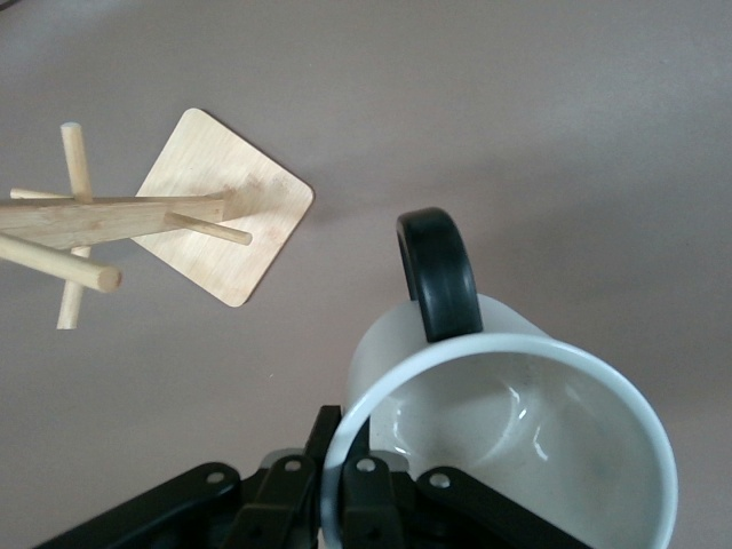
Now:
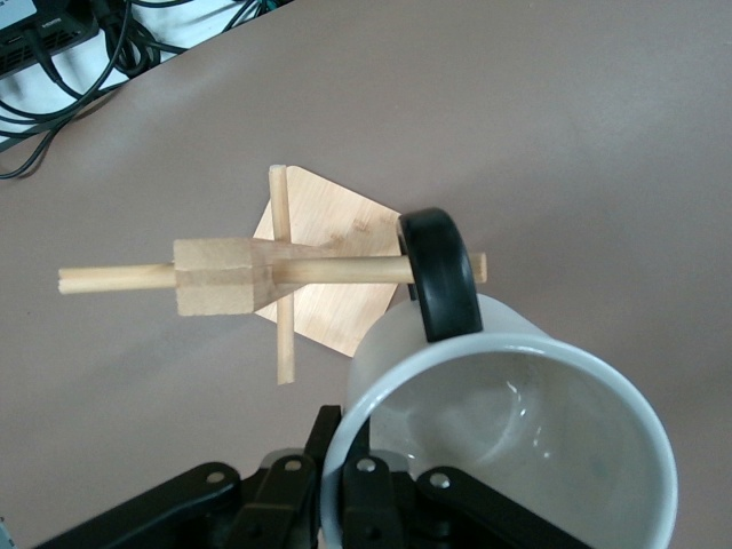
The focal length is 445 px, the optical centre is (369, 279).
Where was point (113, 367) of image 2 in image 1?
[8, 272]
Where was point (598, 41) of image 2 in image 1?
[530, 33]
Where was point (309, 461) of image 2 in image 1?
on the gripper
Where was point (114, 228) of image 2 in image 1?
[17, 137]
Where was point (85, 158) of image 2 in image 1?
out of view
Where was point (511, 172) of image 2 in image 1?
[414, 154]
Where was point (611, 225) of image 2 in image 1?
[503, 228]
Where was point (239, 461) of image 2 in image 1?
[117, 379]
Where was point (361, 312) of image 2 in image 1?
[243, 265]
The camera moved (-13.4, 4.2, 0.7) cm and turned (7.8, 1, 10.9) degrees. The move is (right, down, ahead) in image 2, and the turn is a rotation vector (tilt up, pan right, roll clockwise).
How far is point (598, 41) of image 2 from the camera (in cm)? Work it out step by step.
Match in image 1: (530, 33)
Lens distortion: small
Without the rotation = (530, 33) rotated by (-7.8, -1, -10.9) degrees = (471, 85)
Disparity in x = 471 - 598 = -127 px
Pixels from centre = 471 - 369 = 102 px
Depth = (focal length * move right - pixels from centre * move ahead) / disparity = (445 * (-13.4) - 102 * 0.7) / (-127) = (-5963 - 71.4) / (-127) = -6034.4 / (-127) = 47.5 cm
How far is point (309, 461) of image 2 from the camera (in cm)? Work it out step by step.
Match in image 1: it moves with the camera, so can't triangulate
Depth by eye ≈ 12.0 cm
